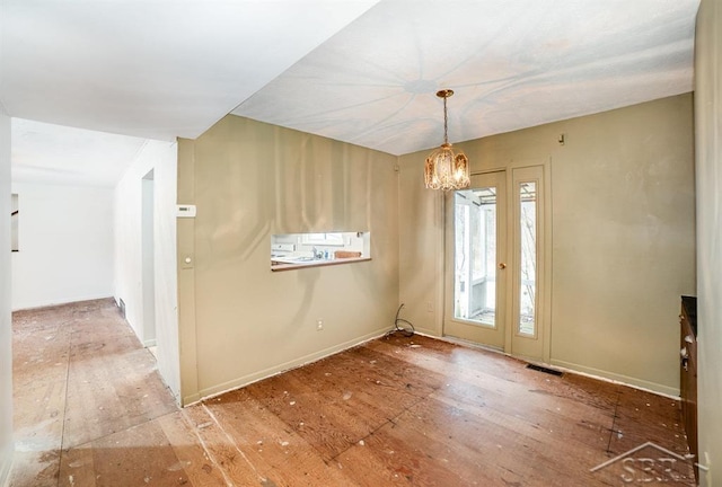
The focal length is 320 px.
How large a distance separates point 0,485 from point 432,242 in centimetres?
412

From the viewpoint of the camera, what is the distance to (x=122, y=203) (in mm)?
5359

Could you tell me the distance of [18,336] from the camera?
4.38 m

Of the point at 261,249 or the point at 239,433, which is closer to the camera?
the point at 239,433

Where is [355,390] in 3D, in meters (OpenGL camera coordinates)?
(-0.05, -1.34, -2.90)

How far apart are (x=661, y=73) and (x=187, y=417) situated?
14.5 ft

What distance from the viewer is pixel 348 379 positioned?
3.12 metres

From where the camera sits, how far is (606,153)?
3.00m

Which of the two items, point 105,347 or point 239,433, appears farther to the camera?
point 105,347

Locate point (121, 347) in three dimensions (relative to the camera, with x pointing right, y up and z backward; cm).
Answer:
(-302, -131, -400)

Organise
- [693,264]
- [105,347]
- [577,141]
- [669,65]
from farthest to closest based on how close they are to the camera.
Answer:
[105,347]
[577,141]
[693,264]
[669,65]

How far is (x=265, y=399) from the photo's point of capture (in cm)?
275

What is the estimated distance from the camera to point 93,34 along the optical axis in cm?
125

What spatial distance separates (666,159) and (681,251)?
0.80 meters

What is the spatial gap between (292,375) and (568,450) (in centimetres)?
233

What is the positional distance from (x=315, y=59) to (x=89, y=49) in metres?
1.16

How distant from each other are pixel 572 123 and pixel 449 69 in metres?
1.79

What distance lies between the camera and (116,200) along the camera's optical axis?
6.19m

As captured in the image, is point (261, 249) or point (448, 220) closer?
point (261, 249)

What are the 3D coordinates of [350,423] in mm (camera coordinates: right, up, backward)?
(-81, -1352, -2389)

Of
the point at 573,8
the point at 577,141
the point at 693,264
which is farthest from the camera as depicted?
the point at 577,141

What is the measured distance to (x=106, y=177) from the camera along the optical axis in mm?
5473

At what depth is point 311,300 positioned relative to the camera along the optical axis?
3.59 meters
